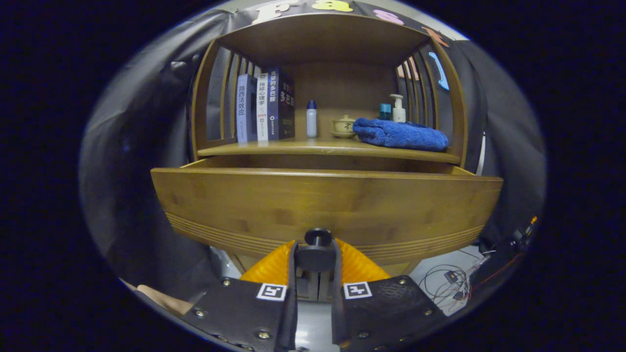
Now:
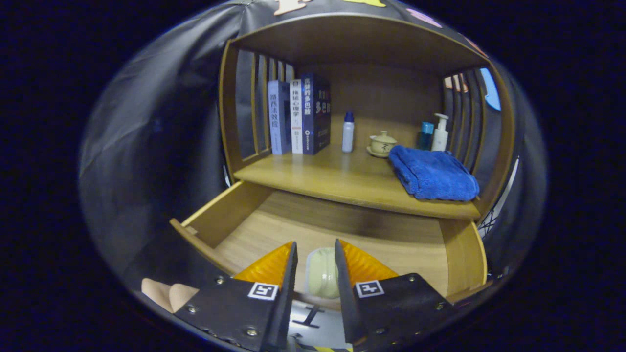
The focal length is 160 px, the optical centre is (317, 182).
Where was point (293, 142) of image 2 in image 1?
[259, 129]
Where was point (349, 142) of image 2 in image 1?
[313, 126]
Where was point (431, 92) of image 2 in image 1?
[386, 81]
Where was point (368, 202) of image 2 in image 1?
[340, 149]
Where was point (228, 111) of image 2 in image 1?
[203, 92]
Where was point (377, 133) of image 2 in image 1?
[339, 118]
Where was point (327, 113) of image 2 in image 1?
[291, 106]
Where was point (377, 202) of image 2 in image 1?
[349, 149]
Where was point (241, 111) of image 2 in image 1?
[210, 111]
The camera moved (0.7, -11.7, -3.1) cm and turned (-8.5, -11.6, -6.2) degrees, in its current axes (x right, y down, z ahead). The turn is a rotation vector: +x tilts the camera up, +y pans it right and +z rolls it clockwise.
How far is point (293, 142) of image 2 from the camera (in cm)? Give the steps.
Match in image 1: (259, 129)
Lens distortion: too large to triangulate
Depth by eye ≈ 43.8 cm
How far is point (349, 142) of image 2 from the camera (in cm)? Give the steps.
Match in image 1: (313, 126)
Lens distortion: too large to triangulate
Depth by eye ≈ 44.1 cm
